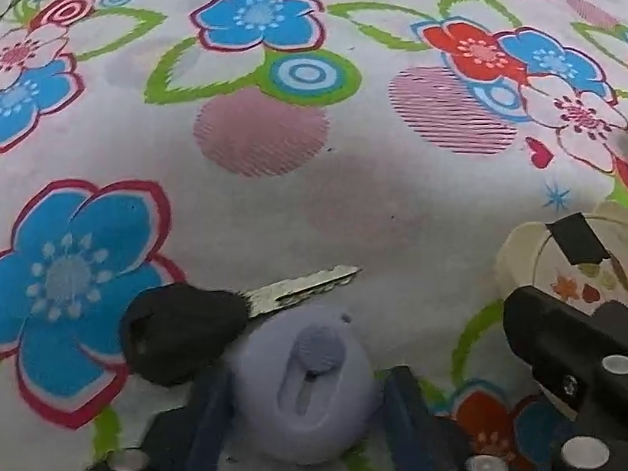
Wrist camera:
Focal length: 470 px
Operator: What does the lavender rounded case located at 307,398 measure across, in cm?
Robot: ~3.7 cm
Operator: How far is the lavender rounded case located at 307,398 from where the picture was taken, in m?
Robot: ~0.115 m
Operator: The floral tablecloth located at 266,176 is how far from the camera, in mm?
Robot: ~171 mm
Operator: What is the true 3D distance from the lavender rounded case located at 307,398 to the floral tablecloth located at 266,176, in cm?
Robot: ~8.6 cm
